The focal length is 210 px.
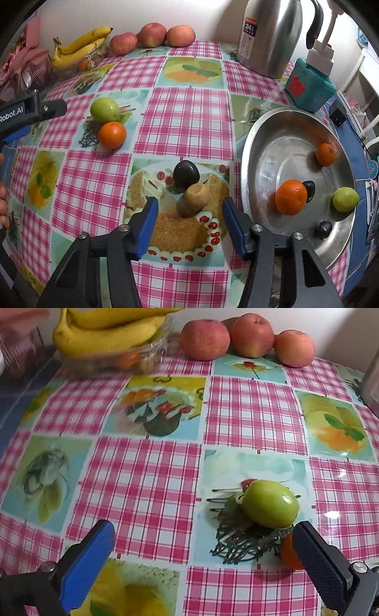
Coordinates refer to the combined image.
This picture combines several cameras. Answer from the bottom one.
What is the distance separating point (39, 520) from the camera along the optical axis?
186 mm

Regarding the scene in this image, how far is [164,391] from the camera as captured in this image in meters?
0.274

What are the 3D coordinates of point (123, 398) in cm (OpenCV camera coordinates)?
(-9.0, -8.4, 26.9)

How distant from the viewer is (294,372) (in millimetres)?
307

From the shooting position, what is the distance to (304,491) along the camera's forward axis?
7.83 inches

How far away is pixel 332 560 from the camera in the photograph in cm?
6.6

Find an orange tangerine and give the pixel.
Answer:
[288,553]

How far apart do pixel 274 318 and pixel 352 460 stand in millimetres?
279

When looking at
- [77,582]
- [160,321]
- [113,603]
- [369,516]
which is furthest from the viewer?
[160,321]

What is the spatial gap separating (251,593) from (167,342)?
33.9 centimetres

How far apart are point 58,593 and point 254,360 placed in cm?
38.0

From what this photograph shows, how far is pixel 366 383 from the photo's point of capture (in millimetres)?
267

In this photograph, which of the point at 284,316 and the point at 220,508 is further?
the point at 284,316

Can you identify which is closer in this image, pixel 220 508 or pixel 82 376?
pixel 220 508

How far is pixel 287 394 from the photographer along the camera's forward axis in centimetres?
27.1

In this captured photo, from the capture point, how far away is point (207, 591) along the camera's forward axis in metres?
0.156

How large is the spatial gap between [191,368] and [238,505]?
22.2 centimetres

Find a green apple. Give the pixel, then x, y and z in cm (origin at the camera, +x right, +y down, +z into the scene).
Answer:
(270,508), at (6.4, 3.7, 16.0)

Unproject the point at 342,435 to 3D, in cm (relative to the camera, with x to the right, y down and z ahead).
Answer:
(20.7, -3.6, 23.4)
